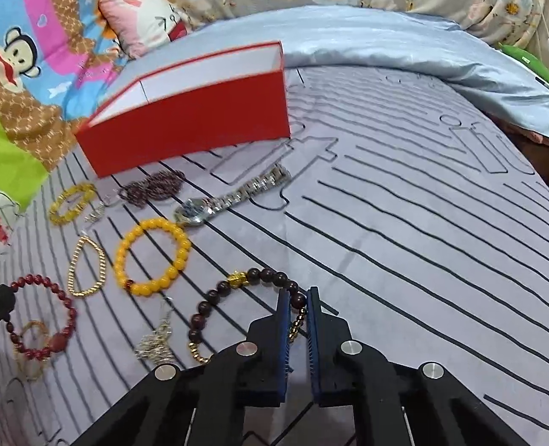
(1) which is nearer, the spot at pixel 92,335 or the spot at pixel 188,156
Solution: Between the spot at pixel 92,335 and the spot at pixel 188,156, the one more in the foreground is the spot at pixel 92,335.
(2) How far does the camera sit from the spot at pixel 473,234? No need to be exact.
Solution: From the viewpoint of this photo, the spot at pixel 473,234 is 13 cm away.
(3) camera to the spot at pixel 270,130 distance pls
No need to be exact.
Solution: The spot at pixel 270,130 has a depth from the camera of 23 cm.
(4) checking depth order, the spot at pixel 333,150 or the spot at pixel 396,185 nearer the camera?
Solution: Looking at the spot at pixel 333,150 and the spot at pixel 396,185, what sits nearer the lens is the spot at pixel 396,185.
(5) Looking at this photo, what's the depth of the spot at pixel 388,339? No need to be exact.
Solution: The scene depth at the spot at pixel 388,339 is 11 cm.
